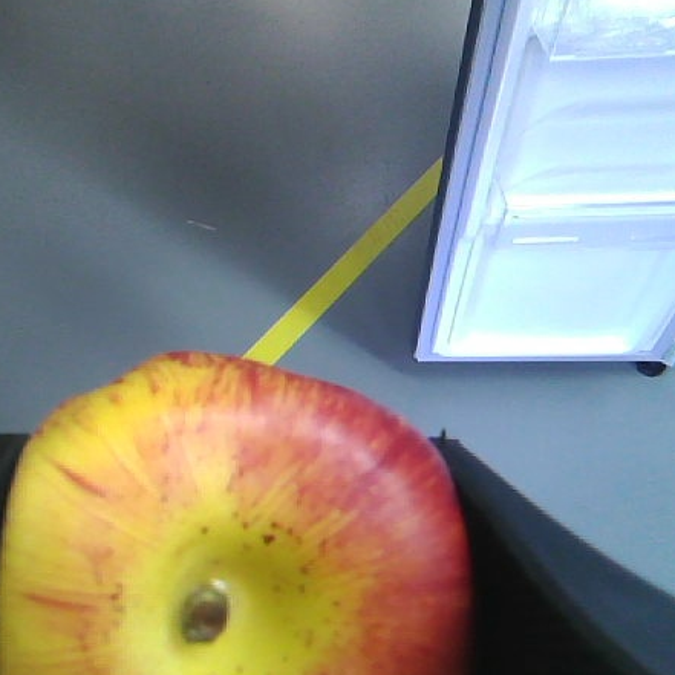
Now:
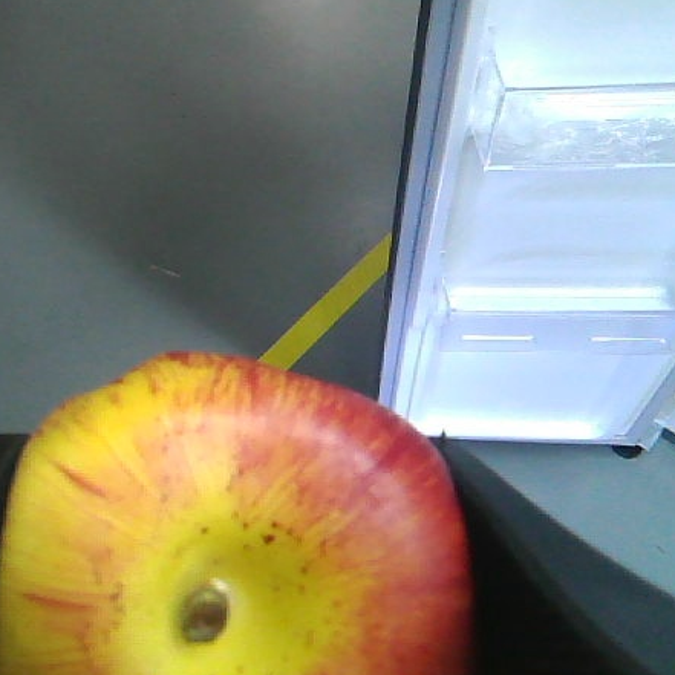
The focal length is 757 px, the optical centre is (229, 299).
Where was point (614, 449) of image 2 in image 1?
[639, 367]
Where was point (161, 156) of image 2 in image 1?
[188, 121]
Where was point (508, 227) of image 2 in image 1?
[557, 133]
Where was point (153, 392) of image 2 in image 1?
moved
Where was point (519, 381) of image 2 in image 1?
[556, 296]
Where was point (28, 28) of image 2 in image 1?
[48, 6]
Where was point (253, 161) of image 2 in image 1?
[278, 122]
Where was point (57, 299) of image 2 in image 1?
[99, 253]
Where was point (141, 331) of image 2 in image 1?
[183, 279]
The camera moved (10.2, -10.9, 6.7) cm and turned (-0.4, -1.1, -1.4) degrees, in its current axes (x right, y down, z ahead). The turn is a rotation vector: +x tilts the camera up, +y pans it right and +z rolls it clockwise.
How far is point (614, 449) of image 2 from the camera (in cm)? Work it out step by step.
Same point in image 1: (639, 367)
Lens distortion: small
With the camera's turn undone = (639, 367) rotated by (0.4, 1.1, 1.4) degrees = (656, 373)
Shift in y = 373 − 449 = -76 px
Pixels from centre = 373 − 299 = 74 px
Depth = (focal length × move down − pixels from centre × move ahead) ÷ shift = (757 × (-10.9) − 74 × 6.7) ÷ (-76) = (-8251.3 − 495.8) ÷ (-76) = -8747.1 ÷ (-76) = 115.1 cm
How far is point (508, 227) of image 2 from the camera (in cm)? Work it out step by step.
Same point in image 1: (557, 133)
Lens distortion: small
With the camera's turn undone = (557, 133) rotated by (0.4, 1.1, 1.4) degrees = (579, 134)
Shift in y = 134 − 227 = -93 px
Pixels from centre = 134 − 299 = -165 px
Depth = (focal length × move down − pixels from centre × move ahead) ÷ shift = (757 × (-10.9) − (-165) × 6.7) ÷ (-93) = (-8251.3 − (-1105.5)) ÷ (-93) = -7145.8 ÷ (-93) = 76.8 cm
